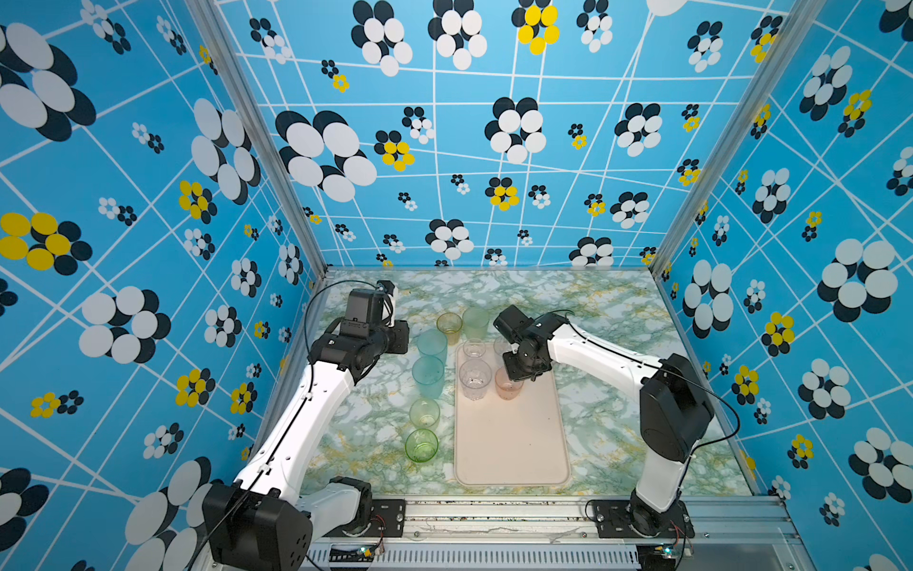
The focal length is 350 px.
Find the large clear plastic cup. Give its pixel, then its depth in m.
(474, 377), 0.950 m
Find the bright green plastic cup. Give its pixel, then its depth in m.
(421, 445), 0.853 m
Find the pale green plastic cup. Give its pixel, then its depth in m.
(423, 413), 0.897 m
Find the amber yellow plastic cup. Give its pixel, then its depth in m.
(450, 323), 1.034 m
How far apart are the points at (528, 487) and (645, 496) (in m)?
0.25
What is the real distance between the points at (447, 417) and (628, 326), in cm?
61.3
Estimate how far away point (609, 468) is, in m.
0.82
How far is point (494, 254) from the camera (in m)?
1.24
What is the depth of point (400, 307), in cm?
113.1
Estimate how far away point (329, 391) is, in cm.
48.6
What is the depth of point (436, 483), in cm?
80.2
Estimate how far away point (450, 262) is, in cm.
126.1
